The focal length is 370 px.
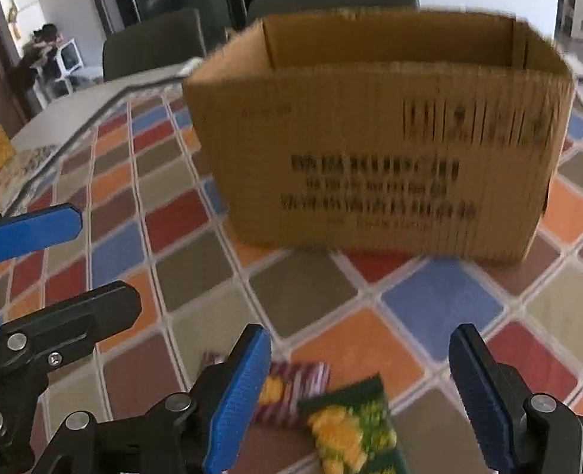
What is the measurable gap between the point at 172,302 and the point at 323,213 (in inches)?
5.84

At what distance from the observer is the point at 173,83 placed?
26.77 inches

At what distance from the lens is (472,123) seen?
6.57 inches

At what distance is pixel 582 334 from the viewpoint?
0.186 m

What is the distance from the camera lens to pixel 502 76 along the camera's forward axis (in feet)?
0.465

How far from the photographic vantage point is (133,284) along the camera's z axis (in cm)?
32.2

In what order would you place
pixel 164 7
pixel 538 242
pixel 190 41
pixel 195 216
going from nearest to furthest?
1. pixel 538 242
2. pixel 195 216
3. pixel 190 41
4. pixel 164 7

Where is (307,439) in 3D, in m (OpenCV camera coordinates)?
(0.005, 0.123, 0.199)

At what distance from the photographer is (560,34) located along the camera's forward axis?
2.325 meters

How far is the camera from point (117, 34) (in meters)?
0.887

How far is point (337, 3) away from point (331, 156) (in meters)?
0.585

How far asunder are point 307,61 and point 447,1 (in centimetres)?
115.6

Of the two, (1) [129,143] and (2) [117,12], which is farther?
(2) [117,12]

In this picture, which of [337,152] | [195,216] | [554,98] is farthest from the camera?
[195,216]

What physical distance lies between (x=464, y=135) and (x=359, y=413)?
16.5 centimetres

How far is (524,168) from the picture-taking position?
0.571 feet

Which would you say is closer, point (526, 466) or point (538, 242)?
point (526, 466)

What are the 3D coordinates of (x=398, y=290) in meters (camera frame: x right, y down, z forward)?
(0.076, 0.039, 0.253)

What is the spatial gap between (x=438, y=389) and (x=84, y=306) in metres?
0.195

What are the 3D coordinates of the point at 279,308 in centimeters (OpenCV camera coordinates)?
(-0.9, 5.3, 26.8)

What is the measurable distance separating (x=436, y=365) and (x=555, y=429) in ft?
0.534

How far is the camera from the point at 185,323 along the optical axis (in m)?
0.279

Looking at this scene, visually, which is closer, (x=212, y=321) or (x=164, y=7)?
(x=212, y=321)
